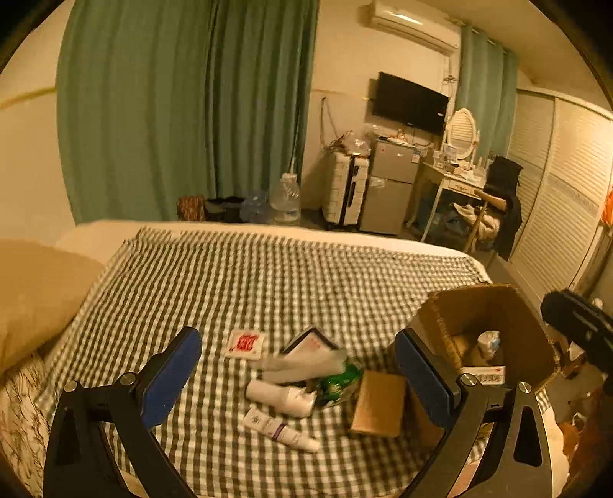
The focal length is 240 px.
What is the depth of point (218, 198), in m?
2.206
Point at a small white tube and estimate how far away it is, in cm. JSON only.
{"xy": [273, 428], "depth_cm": 27.3}
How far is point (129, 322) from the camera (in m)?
0.382
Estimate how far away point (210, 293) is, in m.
0.471
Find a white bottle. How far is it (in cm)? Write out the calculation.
Pixel: (284, 201)
Edge pixels: (269, 198), (300, 198)
Apparent size = 300 - 269 = 31 px
Real size ≈ 22.7 cm
Distance from the camera = focal length * real size / apparent size = 240 * 22.7 / 31 = 175.7 cm
